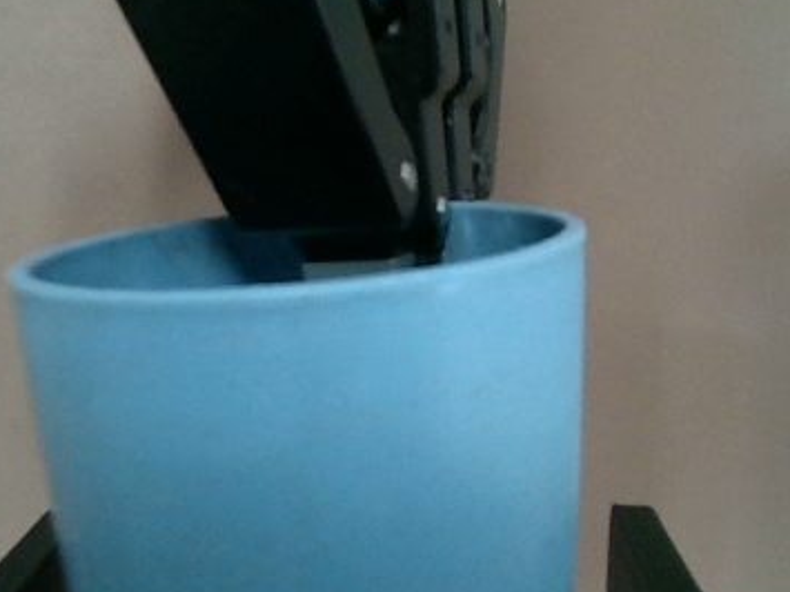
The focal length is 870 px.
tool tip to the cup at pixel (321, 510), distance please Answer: Roughly 64mm.
